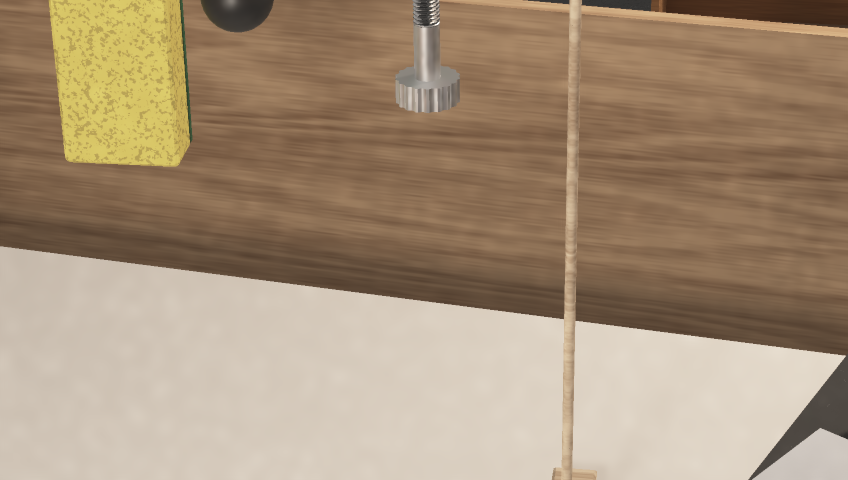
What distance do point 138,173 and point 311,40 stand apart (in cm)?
24.0

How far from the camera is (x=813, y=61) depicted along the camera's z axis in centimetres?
164.0

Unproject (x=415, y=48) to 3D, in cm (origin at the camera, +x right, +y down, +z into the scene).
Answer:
(-0.5, -11.2, 114.4)

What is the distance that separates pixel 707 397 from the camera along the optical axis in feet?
4.770

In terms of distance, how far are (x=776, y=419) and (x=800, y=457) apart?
0.573ft

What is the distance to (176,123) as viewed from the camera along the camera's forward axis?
1188 millimetres

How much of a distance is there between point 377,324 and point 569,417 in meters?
0.347

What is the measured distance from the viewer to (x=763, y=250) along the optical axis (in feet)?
5.685

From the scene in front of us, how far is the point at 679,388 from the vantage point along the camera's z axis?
1466 mm

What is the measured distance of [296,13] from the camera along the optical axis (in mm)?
1759

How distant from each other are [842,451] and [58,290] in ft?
2.232

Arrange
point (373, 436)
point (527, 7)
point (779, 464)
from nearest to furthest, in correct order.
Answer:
point (779, 464)
point (373, 436)
point (527, 7)

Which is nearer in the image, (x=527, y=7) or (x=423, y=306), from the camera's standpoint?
(x=423, y=306)

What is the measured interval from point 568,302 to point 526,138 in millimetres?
564

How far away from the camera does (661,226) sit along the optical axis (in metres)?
1.751

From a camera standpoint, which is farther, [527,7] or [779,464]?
[527,7]

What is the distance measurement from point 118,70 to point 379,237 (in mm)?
688

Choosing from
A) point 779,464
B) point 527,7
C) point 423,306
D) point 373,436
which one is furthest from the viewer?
point 527,7

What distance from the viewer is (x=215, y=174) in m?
1.861

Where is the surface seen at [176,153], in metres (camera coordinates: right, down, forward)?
(-0.151, -0.053, 1.196)

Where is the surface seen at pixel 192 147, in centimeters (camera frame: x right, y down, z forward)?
(-21.9, -8.7, 185.5)

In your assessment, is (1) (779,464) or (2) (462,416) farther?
(2) (462,416)

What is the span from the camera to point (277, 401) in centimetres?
146.0
